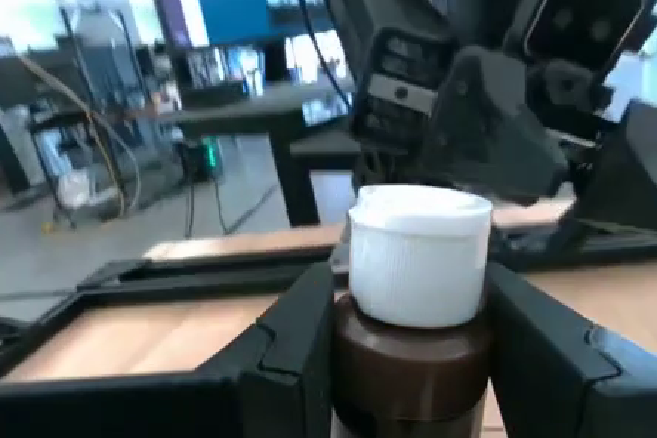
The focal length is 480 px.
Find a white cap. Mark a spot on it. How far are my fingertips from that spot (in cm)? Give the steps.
Where the fingertips would meet: pixel (409, 280), depth: about 11.0 cm
White cap: pixel (419, 259), depth: about 8.3 cm
Ahead = object depth - fingertip depth = 8.3 - 11.0 = -2.7 cm
Right of the fingertips: about -0.1 cm
Down from the fingertips: about -0.8 cm
Total distance = sqrt(ahead^2 + right^2 + down^2) = sqrt((-2.7)^2 + (-0.1)^2 + (-0.8)^2) = 2.8 cm
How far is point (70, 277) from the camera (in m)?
3.089
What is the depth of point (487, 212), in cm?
8.8
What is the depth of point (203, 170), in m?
5.015
